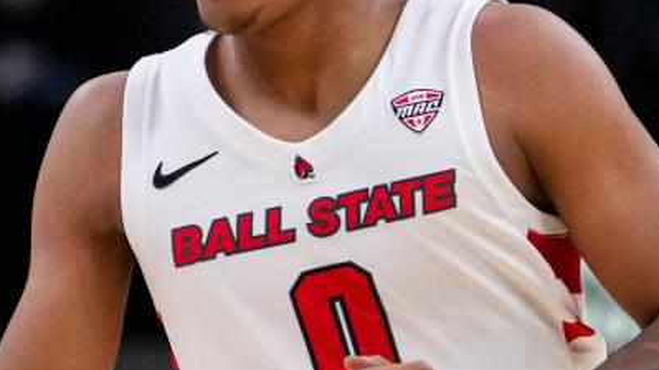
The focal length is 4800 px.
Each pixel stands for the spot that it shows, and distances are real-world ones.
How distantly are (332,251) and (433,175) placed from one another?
0.74ft

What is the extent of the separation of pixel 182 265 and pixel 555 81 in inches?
31.3

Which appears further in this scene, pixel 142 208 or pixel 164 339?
pixel 164 339

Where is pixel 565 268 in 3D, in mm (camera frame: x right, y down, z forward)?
(430, 152, 8742)

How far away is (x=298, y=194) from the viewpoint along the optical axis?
866 centimetres

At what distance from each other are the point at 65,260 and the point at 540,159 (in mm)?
1083

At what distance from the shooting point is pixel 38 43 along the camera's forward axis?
787 inches

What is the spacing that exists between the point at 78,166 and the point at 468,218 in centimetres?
98

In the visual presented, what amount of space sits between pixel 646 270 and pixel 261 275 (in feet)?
2.41

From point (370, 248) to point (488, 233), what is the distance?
0.69ft

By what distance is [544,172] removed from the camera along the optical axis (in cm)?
855

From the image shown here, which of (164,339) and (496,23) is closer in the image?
(496,23)

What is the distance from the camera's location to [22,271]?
65.3 feet

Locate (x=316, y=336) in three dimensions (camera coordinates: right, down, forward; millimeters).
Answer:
(-24, 270, 8580)

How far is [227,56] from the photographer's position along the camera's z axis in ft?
30.4

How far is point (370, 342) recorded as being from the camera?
8.55 m

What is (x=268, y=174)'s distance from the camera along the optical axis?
877 centimetres

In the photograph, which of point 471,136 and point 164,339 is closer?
point 471,136

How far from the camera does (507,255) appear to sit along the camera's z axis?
8563 mm

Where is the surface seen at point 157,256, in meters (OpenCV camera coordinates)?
(-0.32, 0.13, 8.86)

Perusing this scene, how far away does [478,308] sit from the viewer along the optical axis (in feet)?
28.1
